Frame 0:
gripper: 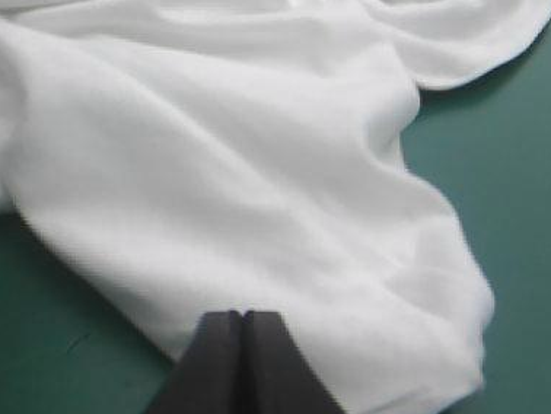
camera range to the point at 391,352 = 6.7 inches
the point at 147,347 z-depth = 7.0 inches
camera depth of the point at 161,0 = 9.9 inches
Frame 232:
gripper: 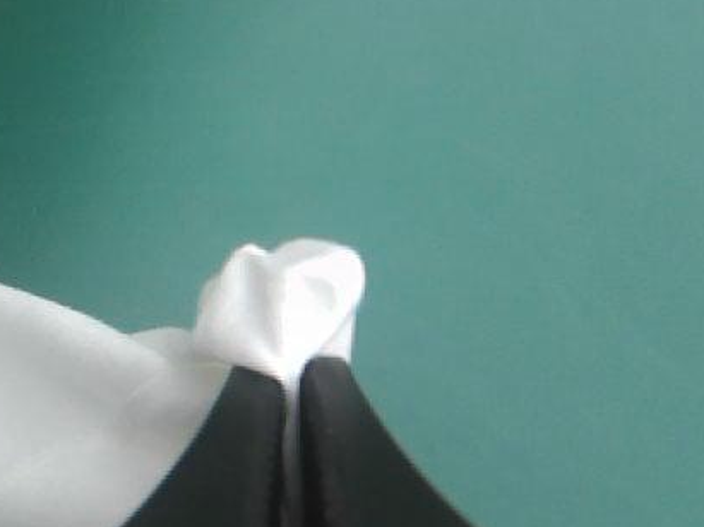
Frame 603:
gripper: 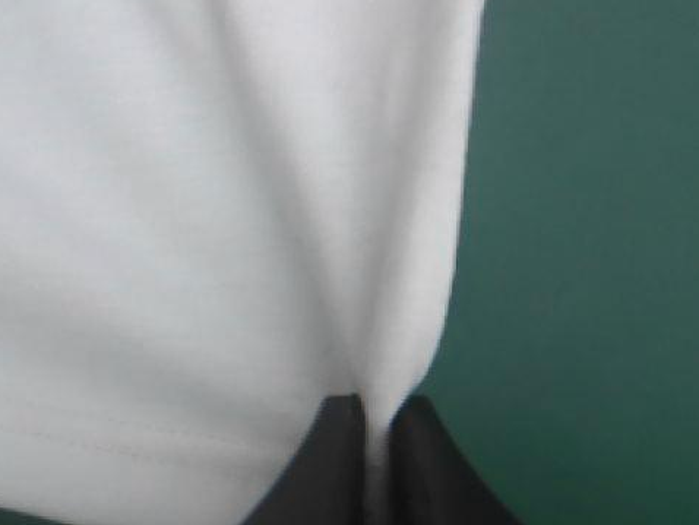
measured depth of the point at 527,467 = 10.7 inches
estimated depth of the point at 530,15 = 9.9 inches
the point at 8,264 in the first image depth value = 7.4 inches
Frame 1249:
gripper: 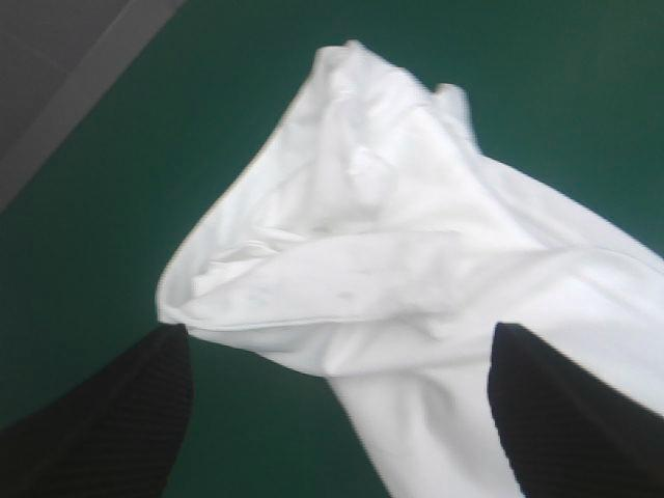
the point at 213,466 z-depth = 13.0 inches
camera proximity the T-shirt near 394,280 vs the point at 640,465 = The point at 640,465
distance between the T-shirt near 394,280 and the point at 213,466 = 6.8 inches
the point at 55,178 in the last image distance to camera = 20.4 inches
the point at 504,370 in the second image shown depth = 14.3 inches
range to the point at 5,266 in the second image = 12.8 inches
